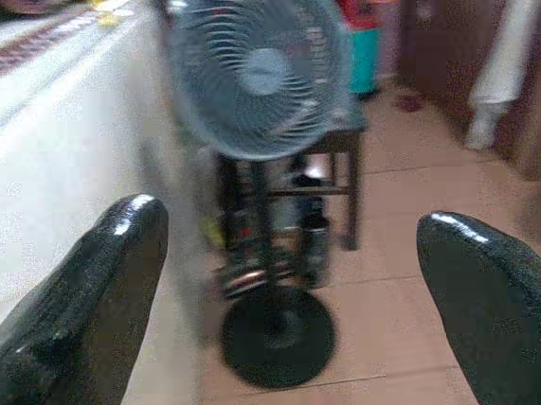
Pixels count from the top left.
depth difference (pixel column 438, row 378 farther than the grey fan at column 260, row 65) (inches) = 13.5
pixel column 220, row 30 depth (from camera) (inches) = 18.6
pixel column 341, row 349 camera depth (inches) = 34.9
